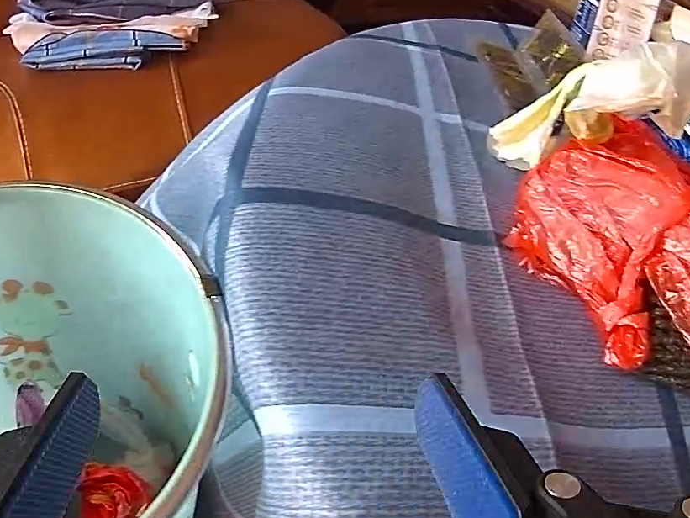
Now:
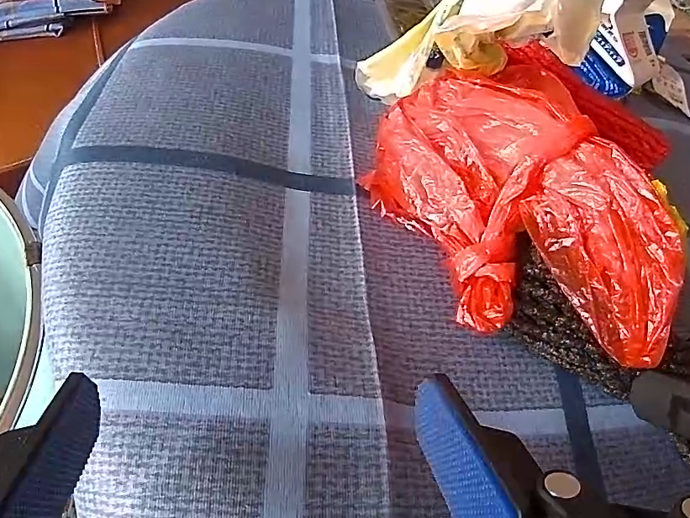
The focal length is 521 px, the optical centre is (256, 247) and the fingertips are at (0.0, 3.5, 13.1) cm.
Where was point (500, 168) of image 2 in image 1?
[630, 233]
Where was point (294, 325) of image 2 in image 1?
[471, 357]
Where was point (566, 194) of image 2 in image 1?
[681, 256]
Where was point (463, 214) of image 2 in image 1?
[603, 272]
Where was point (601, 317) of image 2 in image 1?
out of view
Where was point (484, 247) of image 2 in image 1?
[623, 301]
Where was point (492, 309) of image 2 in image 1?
[633, 351]
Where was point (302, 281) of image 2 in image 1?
[468, 320]
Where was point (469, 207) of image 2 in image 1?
[607, 266]
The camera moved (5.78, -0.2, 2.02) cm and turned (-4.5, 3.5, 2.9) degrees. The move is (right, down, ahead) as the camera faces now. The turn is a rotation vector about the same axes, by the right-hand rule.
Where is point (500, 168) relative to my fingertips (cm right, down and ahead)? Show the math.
Same point in image 1: (630, 233)
Lens distortion: too large to triangulate
Depth by eye ≈ 16.9 cm
Right of the camera ≈ 8.7 cm
Down from the camera ≈ -2.8 cm
From the fingertips = (right, down, depth) − fingertips = (8.7, -2.8, 16.9) − (0.0, 3.5, 13.1) = (8.7, -6.3, 3.8) cm
Between the fingers? no
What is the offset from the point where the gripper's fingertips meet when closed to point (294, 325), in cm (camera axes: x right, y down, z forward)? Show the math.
Same point in image 1: (471, 357)
Lens distortion: too large to triangulate
Depth by eye ≈ 16.4 cm
Right of the camera = (x − centre x) × depth ÷ focal length = (294 − 256) × 16.4 ÷ 521 = 1.2 cm
Down from the camera = (y − centre y) × depth ÷ focal length = (325 − 247) × 16.4 ÷ 521 = 2.5 cm
From the fingertips = (right, down, depth) − fingertips = (1.2, 2.5, 16.4) − (0.0, 3.5, 13.1) = (1.2, -1.0, 3.3) cm
Between the fingers? no
